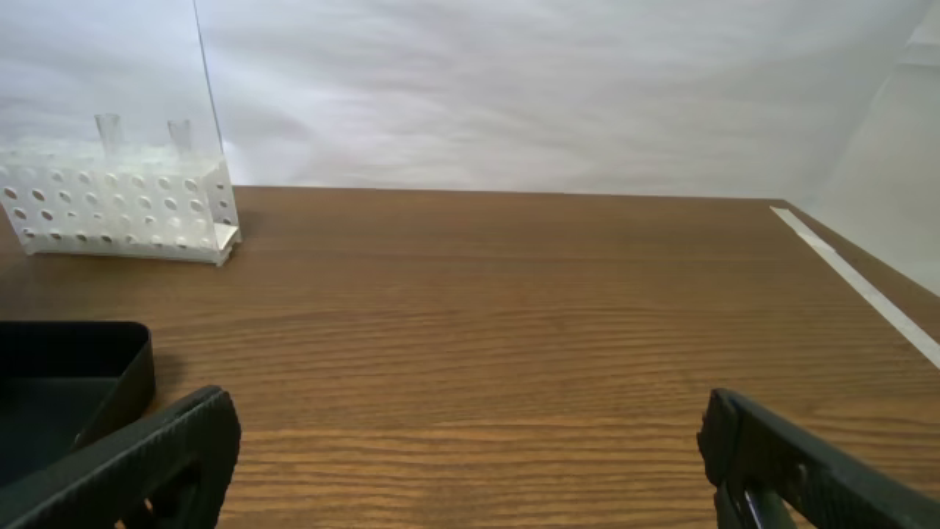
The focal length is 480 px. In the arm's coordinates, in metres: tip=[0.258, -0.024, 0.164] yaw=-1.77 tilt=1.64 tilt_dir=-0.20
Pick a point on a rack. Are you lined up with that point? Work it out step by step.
Rack: pixel (119, 206)
Where the gripper would land if lowered vertically: below the image
Gap right in the image ~ -0.316 m
Gap up in the image ~ 0.294 m
Image right, in the arm's axes = (cos(yaw), sin(yaw)) = (cos(-1.77), sin(-1.77)) = (-0.198, -0.980)
Image up, in the arm's axes = (-sin(yaw), cos(yaw)) = (0.980, -0.198)
Move = gap right * image right + gap up * image up = -0.316 * (-0.198, -0.980) + 0.294 * (0.980, -0.198) = (0.351, 0.251) m
Target = tip + move = (0.258, -0.024) + (0.351, 0.251) = (0.609, 0.227) m
Length of the move = sqrt(0.351**2 + 0.251**2) = 0.432 m
Lined up (within 0.02 m)? 0.432 >= 0.02, so no
